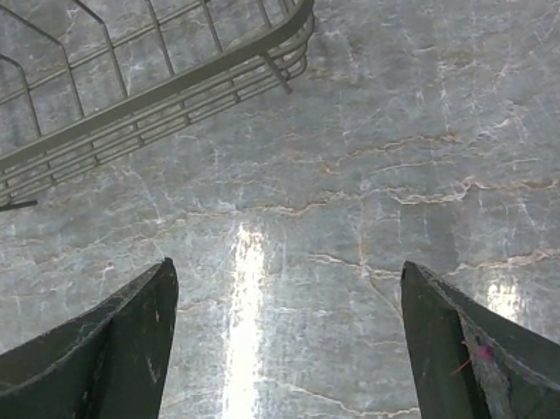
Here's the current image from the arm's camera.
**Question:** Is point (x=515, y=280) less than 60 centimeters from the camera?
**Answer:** Yes

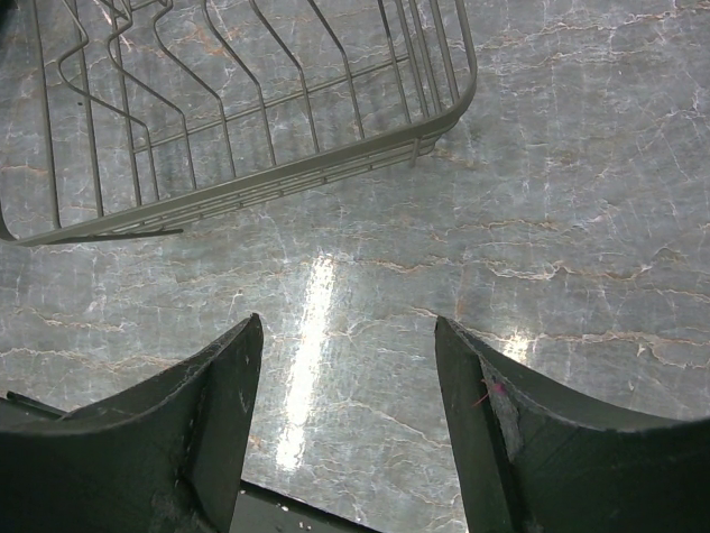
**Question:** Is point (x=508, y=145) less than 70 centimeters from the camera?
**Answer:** Yes

